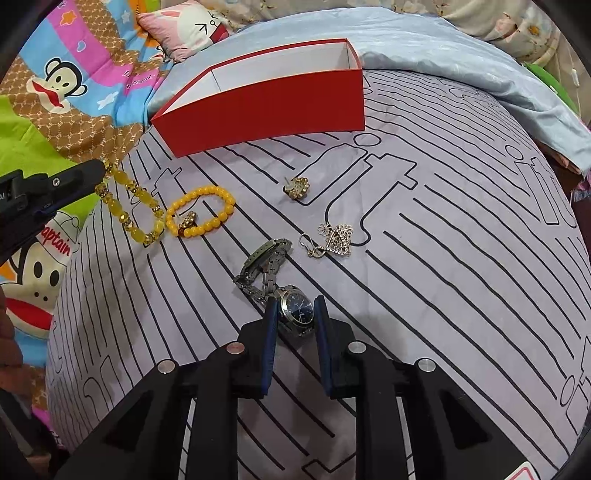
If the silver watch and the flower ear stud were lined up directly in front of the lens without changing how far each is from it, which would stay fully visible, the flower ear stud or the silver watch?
the silver watch
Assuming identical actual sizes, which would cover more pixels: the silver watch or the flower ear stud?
the silver watch
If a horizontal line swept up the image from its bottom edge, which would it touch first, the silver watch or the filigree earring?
the silver watch
